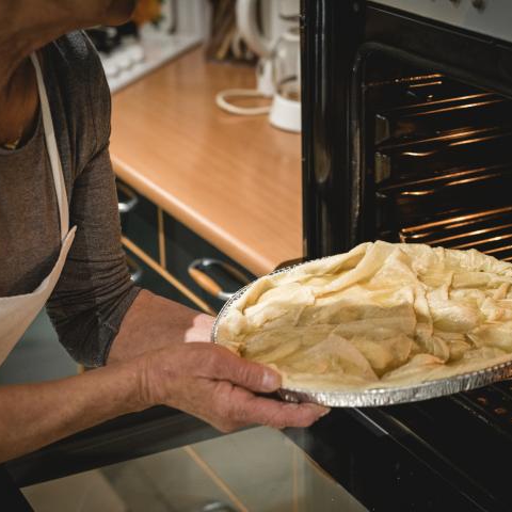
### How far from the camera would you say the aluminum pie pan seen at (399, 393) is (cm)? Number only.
120.2

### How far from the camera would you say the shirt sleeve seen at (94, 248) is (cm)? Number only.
153.6

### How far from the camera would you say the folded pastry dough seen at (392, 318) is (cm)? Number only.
129.8

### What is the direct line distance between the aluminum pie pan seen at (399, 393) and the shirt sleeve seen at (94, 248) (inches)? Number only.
18.0

